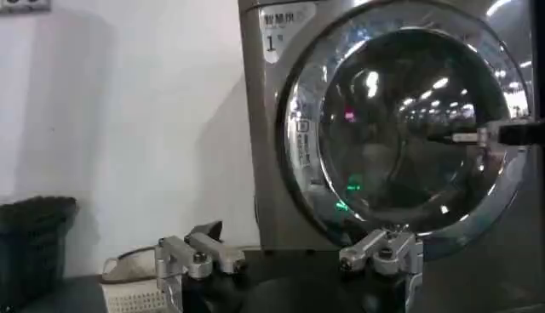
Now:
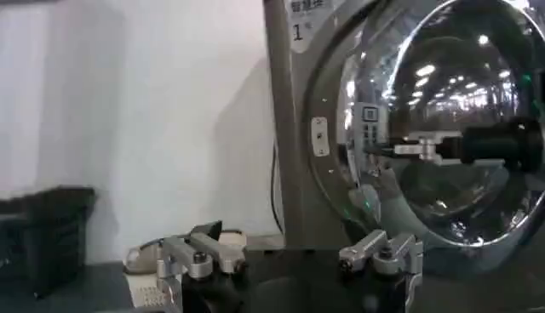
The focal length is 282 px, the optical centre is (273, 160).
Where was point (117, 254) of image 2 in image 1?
[95, 267]
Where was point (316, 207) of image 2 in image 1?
[289, 213]
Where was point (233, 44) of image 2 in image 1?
[218, 57]
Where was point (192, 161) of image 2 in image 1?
[175, 171]
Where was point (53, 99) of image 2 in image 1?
[36, 109]
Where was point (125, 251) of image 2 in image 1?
[103, 262]
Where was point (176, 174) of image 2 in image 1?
[160, 184]
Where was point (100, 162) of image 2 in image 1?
[83, 171]
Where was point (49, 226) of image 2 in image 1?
[25, 237]
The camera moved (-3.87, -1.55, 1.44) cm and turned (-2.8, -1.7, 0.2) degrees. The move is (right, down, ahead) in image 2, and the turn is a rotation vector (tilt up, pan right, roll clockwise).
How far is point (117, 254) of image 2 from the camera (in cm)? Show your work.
Match in image 1: (95, 267)
Lens distortion: small
Corrected for the turn = (95, 267) rotated by (2.8, 1.7, -0.2) degrees = (110, 250)
Disparity in x = 110 - 117 = -7 px, too small to triangulate
Depth ≈ 142.5 cm
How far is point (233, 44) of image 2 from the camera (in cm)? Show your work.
Match in image 1: (218, 57)
Lens distortion: small
Corrected for the turn = (218, 57) rotated by (2.8, 1.7, -0.2) degrees = (225, 42)
Disparity in x = 225 - 233 = -8 px, too small to triangulate
Depth ≈ 131.0 cm
